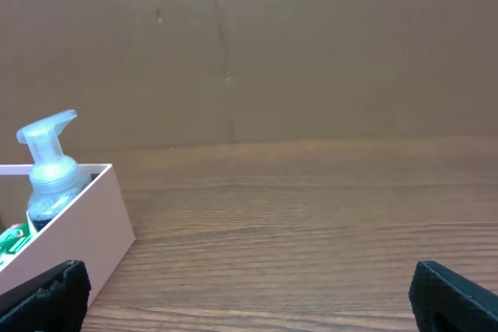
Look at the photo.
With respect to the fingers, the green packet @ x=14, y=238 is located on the left.
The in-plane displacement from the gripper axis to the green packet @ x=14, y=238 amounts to 26.5 cm to the left and 17.3 cm down.
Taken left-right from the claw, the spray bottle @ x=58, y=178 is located 17.2 cm to the left.
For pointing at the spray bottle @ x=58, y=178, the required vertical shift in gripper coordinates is down.
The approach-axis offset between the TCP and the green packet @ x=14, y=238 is 23.7 cm.
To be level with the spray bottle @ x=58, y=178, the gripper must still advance 20.0 cm.
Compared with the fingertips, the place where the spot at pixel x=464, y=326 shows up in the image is lower.
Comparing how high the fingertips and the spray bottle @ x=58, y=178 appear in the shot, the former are lower.
